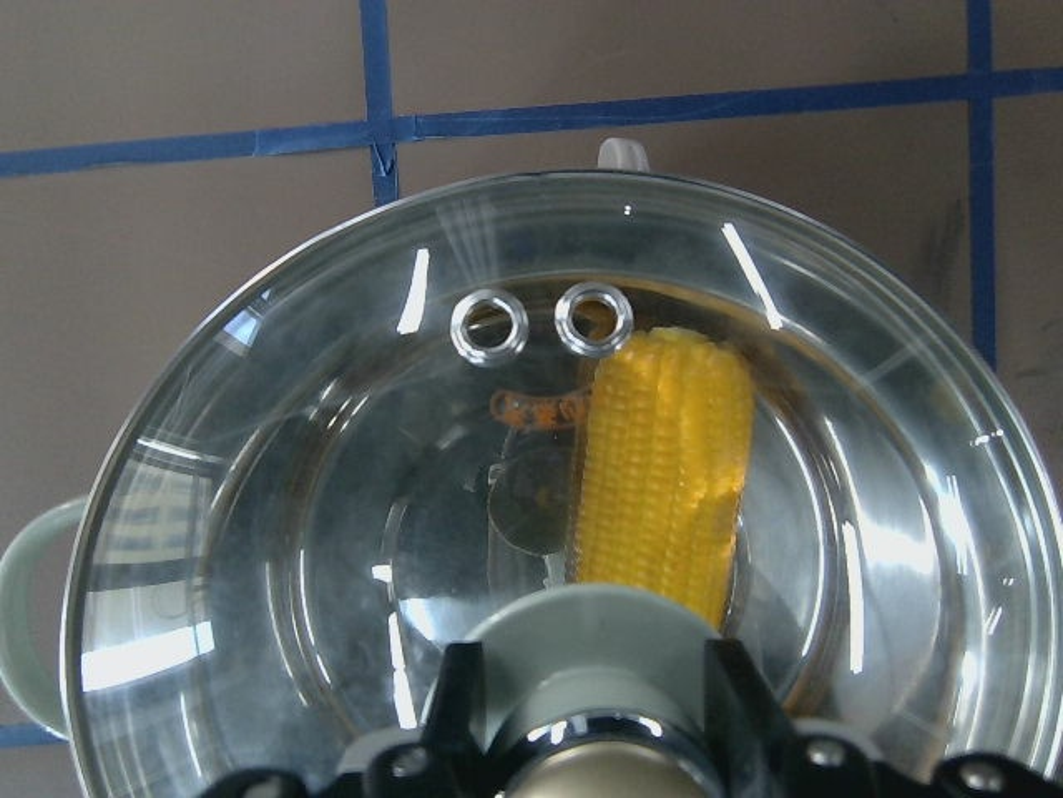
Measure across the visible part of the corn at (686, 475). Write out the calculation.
Real span: about 4.9 cm
Opposite edges: (584, 461), (743, 484)
Apparent span = sqrt((743 - 584)^2 + (484 - 461)^2) = 161 px
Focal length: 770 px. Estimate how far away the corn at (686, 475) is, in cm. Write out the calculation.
Distance = focal length * real span / apparent span = 770 * 4.9 / 161 = 23.4 cm
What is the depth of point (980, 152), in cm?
31.0
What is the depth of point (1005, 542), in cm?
19.6
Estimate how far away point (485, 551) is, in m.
0.289
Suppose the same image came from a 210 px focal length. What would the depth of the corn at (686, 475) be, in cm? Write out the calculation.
Distance = focal length * real span / apparent span = 210 * 4.9 / 161 = 6.4 cm
